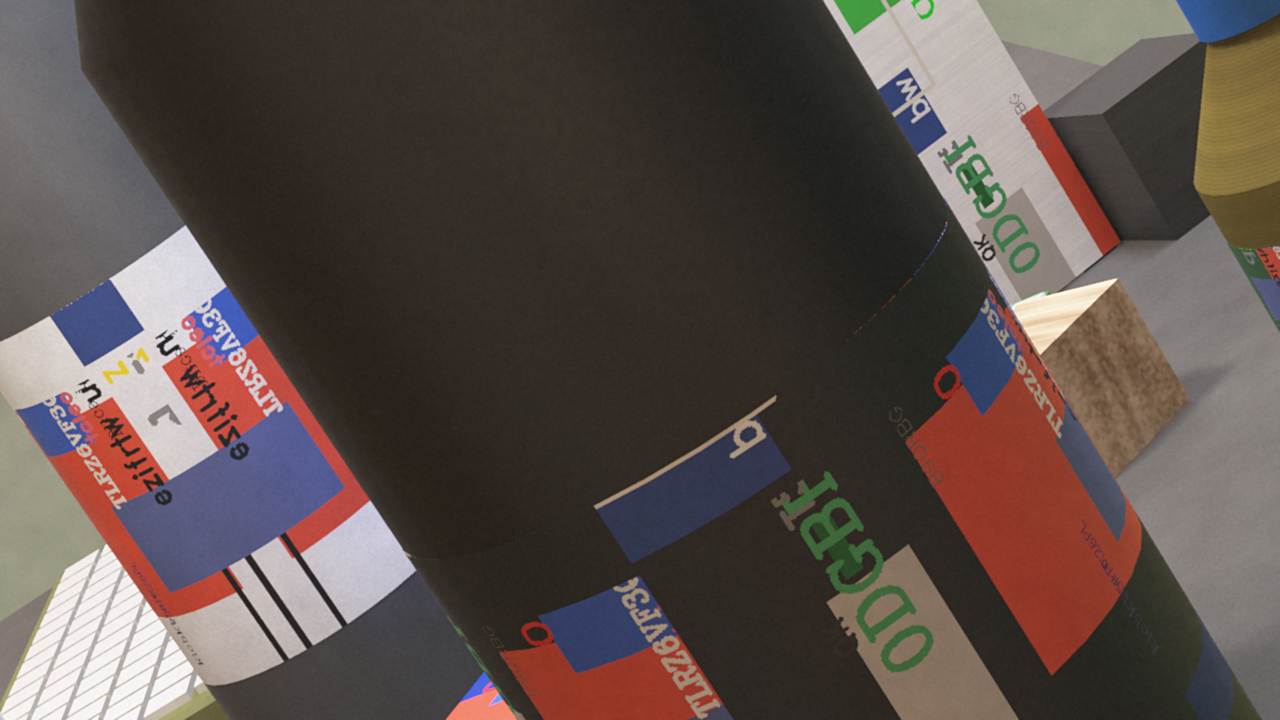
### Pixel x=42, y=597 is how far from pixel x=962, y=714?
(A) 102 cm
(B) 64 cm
A

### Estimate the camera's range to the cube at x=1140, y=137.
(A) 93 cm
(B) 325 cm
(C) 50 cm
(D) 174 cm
A

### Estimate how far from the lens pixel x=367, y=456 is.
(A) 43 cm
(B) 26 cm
A

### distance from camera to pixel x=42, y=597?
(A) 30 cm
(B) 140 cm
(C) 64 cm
B

